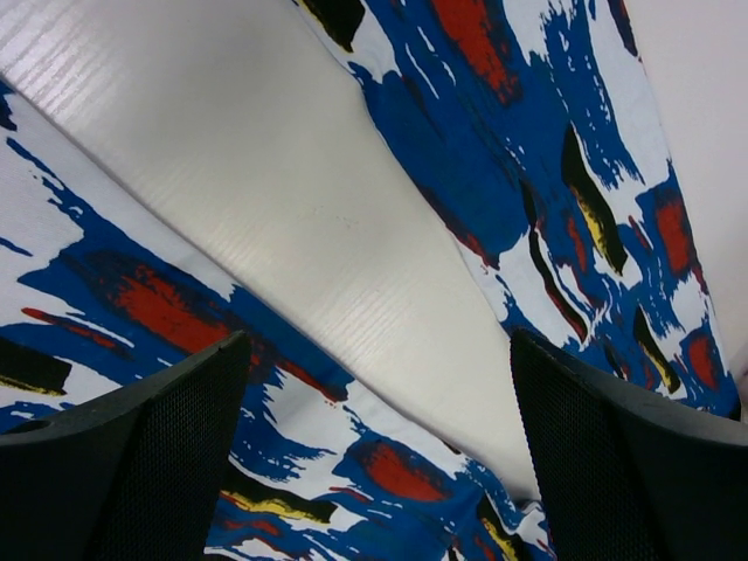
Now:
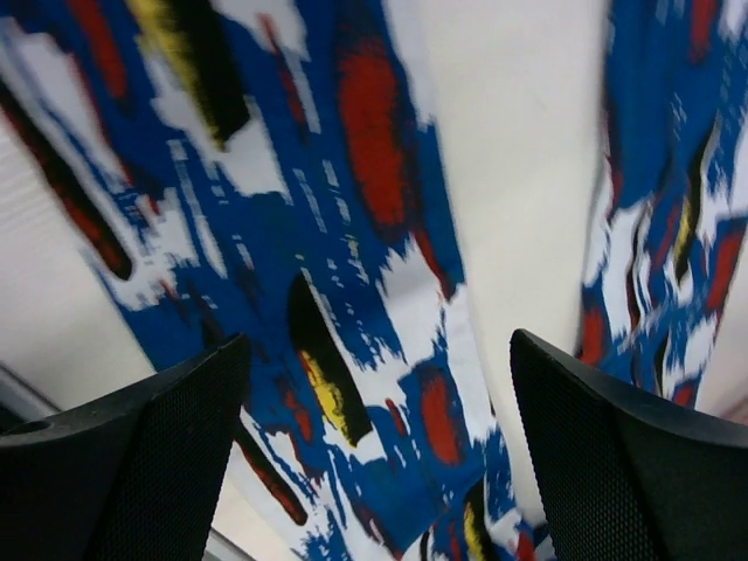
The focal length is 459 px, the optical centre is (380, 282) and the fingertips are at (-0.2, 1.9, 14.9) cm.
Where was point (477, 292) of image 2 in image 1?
[381, 378]
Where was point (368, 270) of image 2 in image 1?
[251, 408]
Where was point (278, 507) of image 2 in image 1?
out of view
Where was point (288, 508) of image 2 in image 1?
out of view
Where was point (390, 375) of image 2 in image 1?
[320, 472]
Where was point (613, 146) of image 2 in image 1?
[445, 218]
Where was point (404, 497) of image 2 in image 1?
[405, 539]
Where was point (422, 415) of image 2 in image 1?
[377, 483]
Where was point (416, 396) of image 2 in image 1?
[360, 473]
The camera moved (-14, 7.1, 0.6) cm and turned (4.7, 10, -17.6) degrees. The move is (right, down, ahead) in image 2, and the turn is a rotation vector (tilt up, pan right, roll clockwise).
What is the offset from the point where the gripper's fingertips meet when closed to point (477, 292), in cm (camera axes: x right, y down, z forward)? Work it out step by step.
Match in image 1: (381, 378)
Lens distortion: small
Without the rotation = (381, 378) rotated by (-4.7, -10, 17.6) degrees = (264, 403)
Disparity in x = 264 - 477 = -213 px
Pixels from centre = 264 - 380 = -116 px
Depth = (focal length * move right - pixels from centre * move ahead) / disparity = (459 * (-14) - (-116) * 0.6) / (-213) = (-6426 - (-69.6)) / (-213) = -6356.4 / (-213) = 29.8 cm
Right of the camera = (x - centre x) * depth / focal length = (477 - 380) * 29.8 / 459 = 6.3 cm
Down from the camera = (y - centre y) * depth / focal length = (292 - 282) * 29.8 / 459 = 0.6 cm
From the fingertips = (right, down, depth) - fingertips = (6.3, 0.6, 29.8) - (-0.2, 1.9, 14.9) = (6.5, -1.3, 14.9) cm
Between the fingers? no
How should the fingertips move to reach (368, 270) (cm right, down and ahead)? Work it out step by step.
Match in image 1: (251, 408)
Lens distortion: small
Without the rotation = (251, 408) rotated by (-4.7, -10, 17.6) degrees = (113, 397)
Disparity in x = 113 - 368 = -255 px
Pixels from centre = 113 - 380 = -267 px
Depth = (focal length * move right - pixels from centre * move ahead) / disparity = (459 * (-14) - (-267) * 0.6) / (-255) = (-6426 - (-160.2)) / (-255) = -6265.8 / (-255) = 24.6 cm
Right of the camera = (x - centre x) * depth / focal length = (368 - 380) * 24.6 / 459 = -0.6 cm
Down from the camera = (y - centre y) * depth / focal length = (270 - 282) * 24.6 / 459 = -0.6 cm
From the fingertips = (right, down, depth) - fingertips = (-0.6, -0.6, 24.6) - (-0.2, 1.9, 14.9) = (-0.4, -2.5, 9.7) cm
Between the fingers? no
